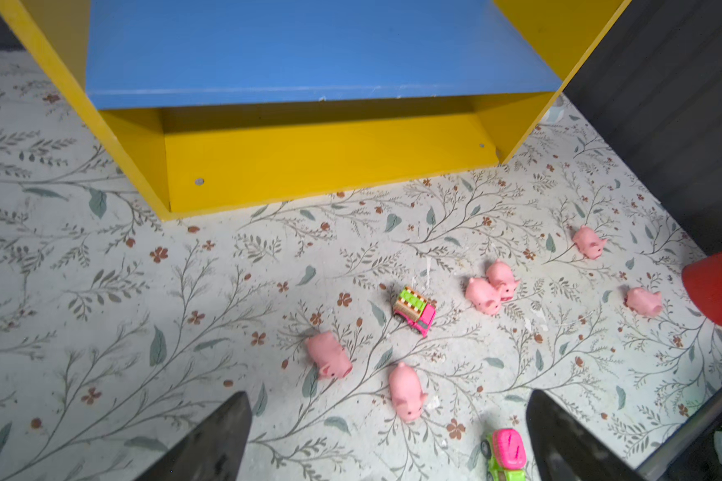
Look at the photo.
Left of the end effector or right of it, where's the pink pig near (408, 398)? right
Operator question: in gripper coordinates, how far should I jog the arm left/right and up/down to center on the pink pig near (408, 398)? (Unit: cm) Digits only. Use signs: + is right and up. (2.1, -14.7)
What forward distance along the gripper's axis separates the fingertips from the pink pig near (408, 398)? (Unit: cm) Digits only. 11.2
